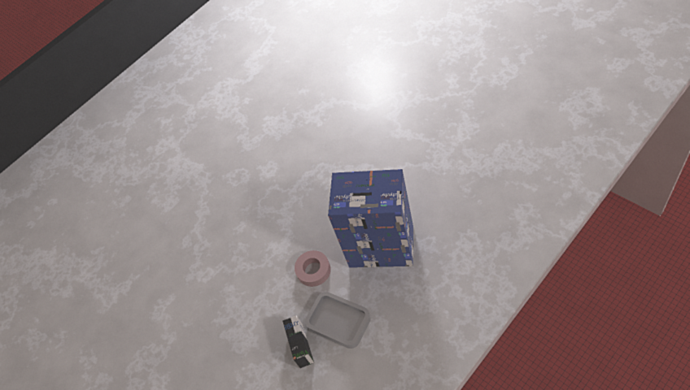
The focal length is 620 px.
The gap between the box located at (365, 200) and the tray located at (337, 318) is 6 centimeters.
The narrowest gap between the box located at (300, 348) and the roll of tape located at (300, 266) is 7 centimeters.
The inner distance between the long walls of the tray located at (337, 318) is 6 centimeters.
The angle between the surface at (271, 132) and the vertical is 90 deg.
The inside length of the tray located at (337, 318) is 8 centimeters.
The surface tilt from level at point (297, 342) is 0 deg.
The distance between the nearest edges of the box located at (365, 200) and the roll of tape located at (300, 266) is 3 centimeters.
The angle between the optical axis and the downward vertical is 35 deg.
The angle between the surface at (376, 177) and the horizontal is 0 deg.
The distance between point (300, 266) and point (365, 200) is 21 centimeters.
